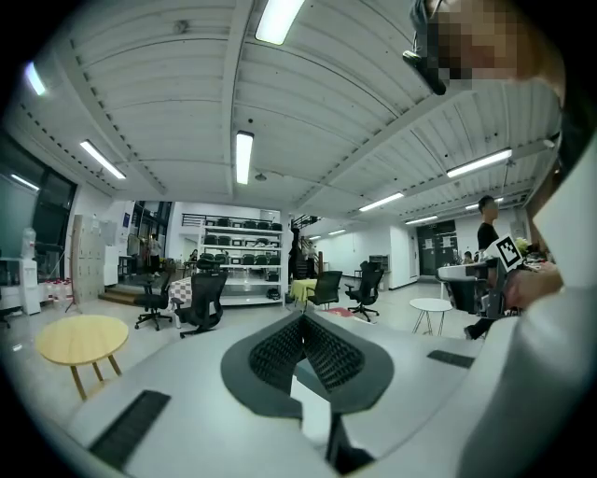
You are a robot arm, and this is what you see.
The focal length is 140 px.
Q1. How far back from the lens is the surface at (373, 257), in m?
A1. around 5.206 meters

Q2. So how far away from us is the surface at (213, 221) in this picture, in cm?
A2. around 301.4 centimeters

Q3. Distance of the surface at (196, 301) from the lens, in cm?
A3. around 133.3 centimeters

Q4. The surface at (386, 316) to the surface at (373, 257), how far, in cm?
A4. around 305.6 centimeters

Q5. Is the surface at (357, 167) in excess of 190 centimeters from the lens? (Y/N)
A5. Y

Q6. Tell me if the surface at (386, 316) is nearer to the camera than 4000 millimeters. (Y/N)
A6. Y

